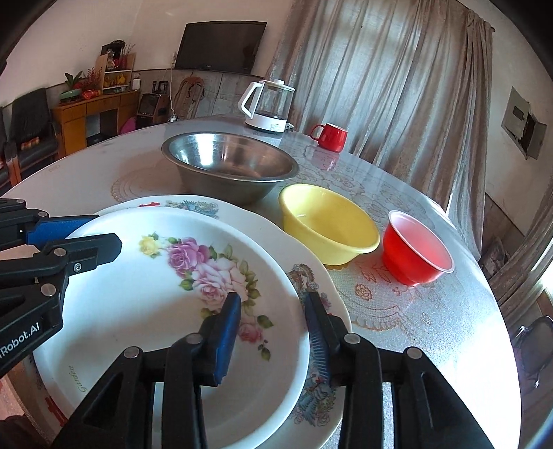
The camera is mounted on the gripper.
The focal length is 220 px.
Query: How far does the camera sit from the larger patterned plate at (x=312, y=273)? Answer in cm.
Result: 14.3 cm
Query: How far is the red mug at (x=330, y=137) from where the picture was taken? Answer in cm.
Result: 66.1 cm
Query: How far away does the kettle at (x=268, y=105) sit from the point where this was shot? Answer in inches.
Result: 23.6 in
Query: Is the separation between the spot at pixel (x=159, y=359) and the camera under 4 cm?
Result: No
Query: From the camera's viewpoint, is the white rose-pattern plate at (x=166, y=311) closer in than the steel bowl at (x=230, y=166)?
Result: Yes
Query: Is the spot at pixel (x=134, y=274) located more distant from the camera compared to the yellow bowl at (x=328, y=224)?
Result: No
